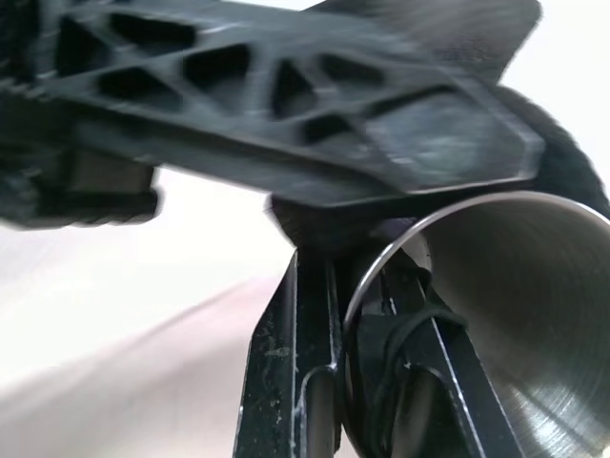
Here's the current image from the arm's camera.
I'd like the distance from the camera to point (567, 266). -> 7.8 cm
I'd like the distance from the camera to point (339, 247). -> 7.0 cm
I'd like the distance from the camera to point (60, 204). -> 7.3 cm
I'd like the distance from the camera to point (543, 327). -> 9.0 cm
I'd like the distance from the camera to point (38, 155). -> 6.6 cm
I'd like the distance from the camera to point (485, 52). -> 6.4 cm
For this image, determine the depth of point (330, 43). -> 5.7 cm
